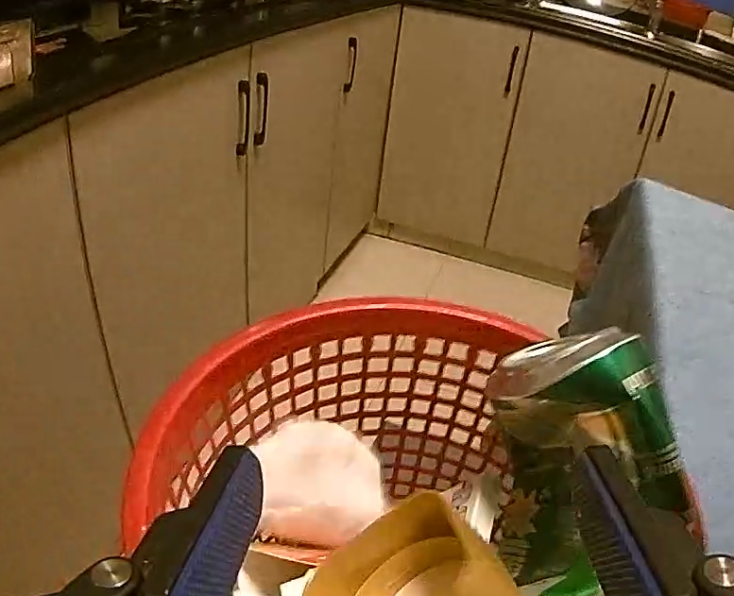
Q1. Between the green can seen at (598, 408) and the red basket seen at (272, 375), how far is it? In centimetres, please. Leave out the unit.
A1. 13.8

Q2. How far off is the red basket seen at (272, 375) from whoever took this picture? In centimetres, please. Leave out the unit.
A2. 25.2

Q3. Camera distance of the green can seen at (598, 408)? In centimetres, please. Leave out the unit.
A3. 18.4

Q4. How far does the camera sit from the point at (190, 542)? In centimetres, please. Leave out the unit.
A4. 8.9

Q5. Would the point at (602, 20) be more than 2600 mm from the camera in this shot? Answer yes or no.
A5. no

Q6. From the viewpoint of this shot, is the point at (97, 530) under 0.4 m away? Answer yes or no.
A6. no

